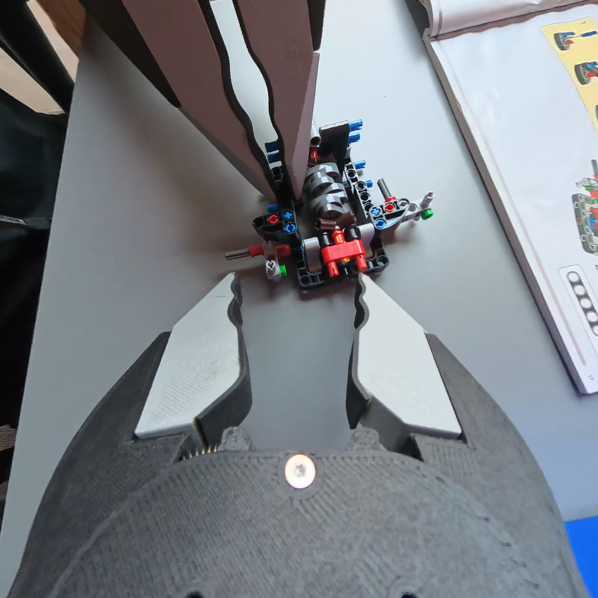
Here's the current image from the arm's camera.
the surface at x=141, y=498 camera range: 0.046 m
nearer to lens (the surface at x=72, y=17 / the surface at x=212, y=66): the surface at x=212, y=66
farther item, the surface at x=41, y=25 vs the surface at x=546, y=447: the surface at x=41, y=25
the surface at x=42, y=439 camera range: 0.150 m
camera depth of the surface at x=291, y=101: 0.110 m
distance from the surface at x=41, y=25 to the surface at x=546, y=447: 2.046 m
